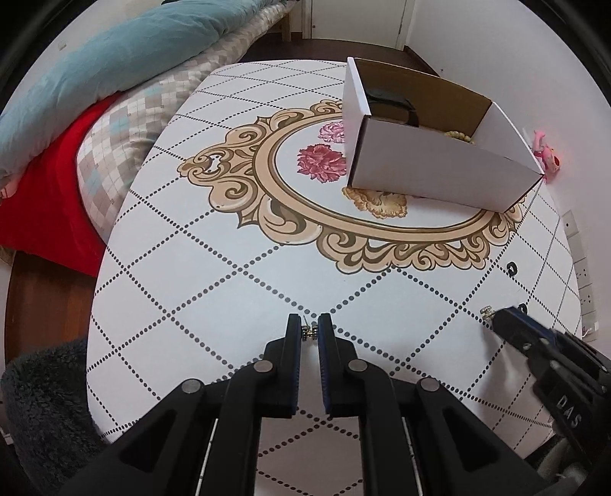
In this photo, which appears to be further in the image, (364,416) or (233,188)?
(233,188)

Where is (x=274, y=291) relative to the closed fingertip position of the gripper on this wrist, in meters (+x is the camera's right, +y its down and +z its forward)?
(-0.021, -0.014, 0.019)

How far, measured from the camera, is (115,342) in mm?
129

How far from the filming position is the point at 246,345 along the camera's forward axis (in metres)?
0.136

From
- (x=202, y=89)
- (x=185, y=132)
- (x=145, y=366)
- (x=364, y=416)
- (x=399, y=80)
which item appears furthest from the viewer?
(x=202, y=89)

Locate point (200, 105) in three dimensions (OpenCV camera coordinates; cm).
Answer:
(-13.8, -19.8, 23.2)

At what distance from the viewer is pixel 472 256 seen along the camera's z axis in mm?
161

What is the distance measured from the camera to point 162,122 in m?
0.255

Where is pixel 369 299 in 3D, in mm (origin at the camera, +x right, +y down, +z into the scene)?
(41, 26, 148)

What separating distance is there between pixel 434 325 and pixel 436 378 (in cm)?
3.8

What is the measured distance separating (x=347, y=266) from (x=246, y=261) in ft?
0.225

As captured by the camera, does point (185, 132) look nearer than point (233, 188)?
No

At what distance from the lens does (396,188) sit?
175 millimetres

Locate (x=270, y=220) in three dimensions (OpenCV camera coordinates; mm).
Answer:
(-27, -28, 168)

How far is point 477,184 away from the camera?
5.92 inches

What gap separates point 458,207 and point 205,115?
29.1cm

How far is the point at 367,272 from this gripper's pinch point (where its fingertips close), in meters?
0.054

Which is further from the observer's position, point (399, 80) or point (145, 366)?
point (399, 80)

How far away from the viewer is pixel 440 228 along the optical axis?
0.556 ft

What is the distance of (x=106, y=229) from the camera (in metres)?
0.220

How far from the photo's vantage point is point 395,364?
0.132 m

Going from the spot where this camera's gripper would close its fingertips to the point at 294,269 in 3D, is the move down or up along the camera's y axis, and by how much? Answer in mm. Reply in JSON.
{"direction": "up", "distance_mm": 28}

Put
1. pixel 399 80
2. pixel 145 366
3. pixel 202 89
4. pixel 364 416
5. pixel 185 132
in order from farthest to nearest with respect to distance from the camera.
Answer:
pixel 202 89
pixel 185 132
pixel 399 80
pixel 145 366
pixel 364 416

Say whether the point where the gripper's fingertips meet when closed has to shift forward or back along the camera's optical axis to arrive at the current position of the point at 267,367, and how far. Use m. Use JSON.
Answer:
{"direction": "back", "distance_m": 0.055}

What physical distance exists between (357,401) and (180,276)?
14.2 centimetres

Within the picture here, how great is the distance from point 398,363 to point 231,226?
0.494 ft

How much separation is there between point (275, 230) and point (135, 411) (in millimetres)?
179
